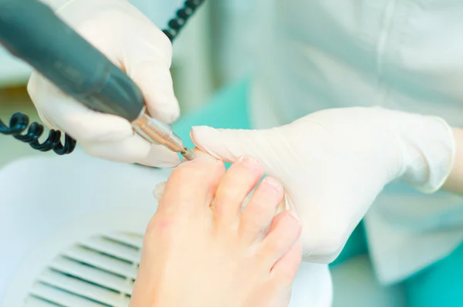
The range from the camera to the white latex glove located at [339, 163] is 50.1 cm.
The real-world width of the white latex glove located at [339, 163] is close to 10.4 cm.
